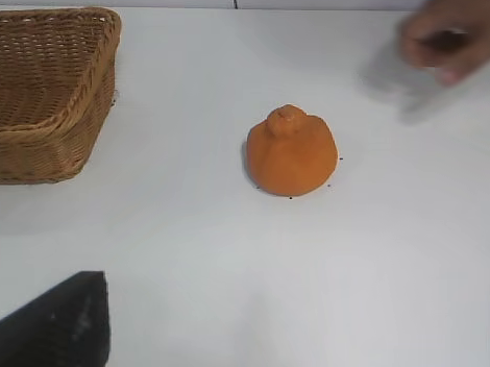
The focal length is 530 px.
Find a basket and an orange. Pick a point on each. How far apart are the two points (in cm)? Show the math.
Basket: at (30, 143), depth ≈ 43.3 cm
Orange: at (292, 152), depth ≈ 44.6 cm
Difference across the image ≈ 21.0 cm
Depth difference = 44.6 - 43.3 = 1.3 cm
Distance = sqrt(difference across the image^2 + depth difference^2) = sqrt(21.0^2 + 1.3^2) = 21.0 cm
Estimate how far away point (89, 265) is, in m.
0.417
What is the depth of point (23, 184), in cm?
47.8
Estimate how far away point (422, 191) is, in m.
0.475
